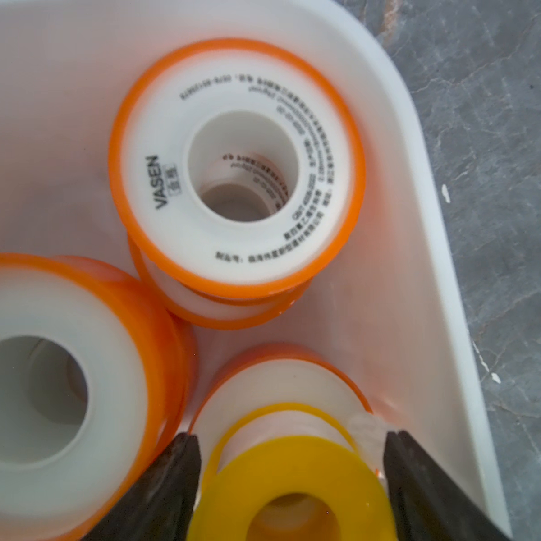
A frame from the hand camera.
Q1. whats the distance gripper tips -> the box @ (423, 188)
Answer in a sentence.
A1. It's 8.1 cm.

